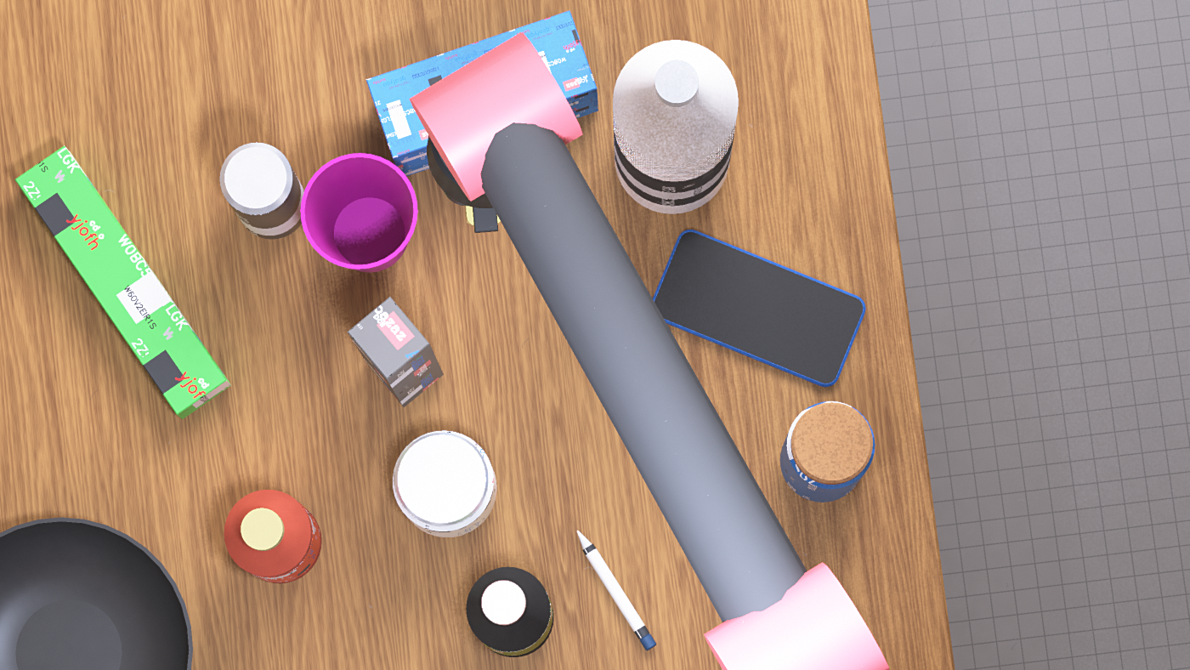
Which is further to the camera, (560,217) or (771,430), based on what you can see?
(771,430)

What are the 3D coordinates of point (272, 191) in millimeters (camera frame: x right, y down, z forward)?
(-234, -104, 2751)

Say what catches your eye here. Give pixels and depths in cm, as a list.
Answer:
- box (396, 351): 266.8 cm
- phone (758, 308): 286.4 cm

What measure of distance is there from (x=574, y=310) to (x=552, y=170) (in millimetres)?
87

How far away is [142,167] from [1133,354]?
1078 mm

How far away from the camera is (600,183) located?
9.464 feet

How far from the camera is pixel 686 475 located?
2.092 meters

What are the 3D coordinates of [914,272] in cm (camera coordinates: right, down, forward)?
(29.9, -5.9, 355.1)

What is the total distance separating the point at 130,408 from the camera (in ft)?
9.409

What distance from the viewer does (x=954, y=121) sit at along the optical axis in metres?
3.568

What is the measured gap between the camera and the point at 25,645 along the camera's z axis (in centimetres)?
284.3

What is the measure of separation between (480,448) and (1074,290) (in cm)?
93.8

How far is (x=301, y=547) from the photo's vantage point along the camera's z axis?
9.026 feet

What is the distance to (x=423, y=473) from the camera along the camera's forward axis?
276.5 centimetres

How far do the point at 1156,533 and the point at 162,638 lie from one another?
1090mm

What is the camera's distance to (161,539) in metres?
2.856

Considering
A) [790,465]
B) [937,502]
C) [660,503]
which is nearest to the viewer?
[660,503]

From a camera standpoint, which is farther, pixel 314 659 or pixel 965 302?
pixel 965 302
